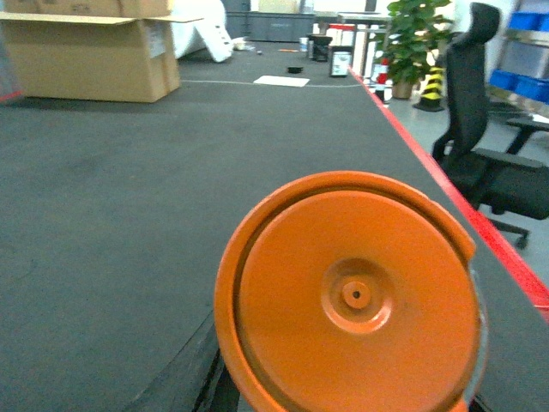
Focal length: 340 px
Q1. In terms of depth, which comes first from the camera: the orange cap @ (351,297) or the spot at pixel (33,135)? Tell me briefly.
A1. The orange cap @ (351,297) is the nearer one.

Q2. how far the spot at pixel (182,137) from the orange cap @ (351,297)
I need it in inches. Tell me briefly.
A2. 34.7 inches

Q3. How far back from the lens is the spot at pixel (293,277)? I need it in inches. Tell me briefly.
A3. Looks like 2.6 inches.

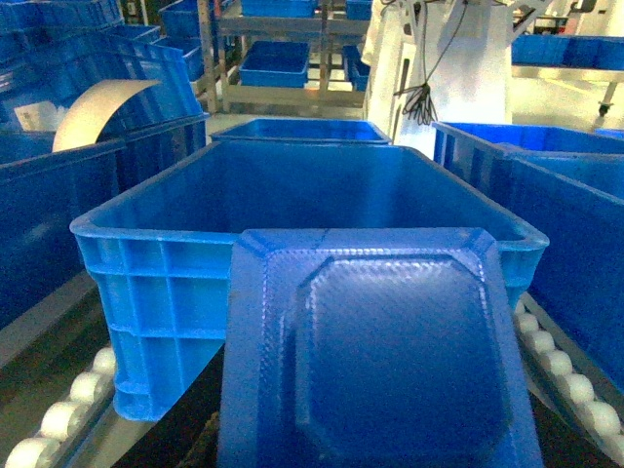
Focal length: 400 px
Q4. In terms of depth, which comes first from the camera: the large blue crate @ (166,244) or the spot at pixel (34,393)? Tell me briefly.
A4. The large blue crate @ (166,244) is the nearer one.

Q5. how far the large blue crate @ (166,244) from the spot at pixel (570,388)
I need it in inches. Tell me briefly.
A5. 15.2 inches

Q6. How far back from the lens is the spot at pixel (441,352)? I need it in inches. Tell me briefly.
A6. Looks like 2.4 inches.

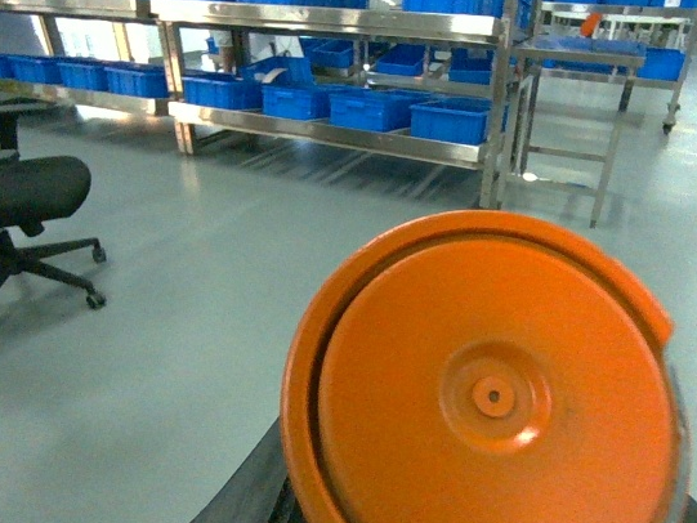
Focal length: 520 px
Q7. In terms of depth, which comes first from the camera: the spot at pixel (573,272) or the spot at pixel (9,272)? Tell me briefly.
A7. The spot at pixel (573,272) is the nearer one.

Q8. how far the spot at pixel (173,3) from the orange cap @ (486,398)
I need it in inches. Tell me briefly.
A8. 123.8 inches

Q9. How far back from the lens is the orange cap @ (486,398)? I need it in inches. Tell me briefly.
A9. Looks like 2.6 inches.

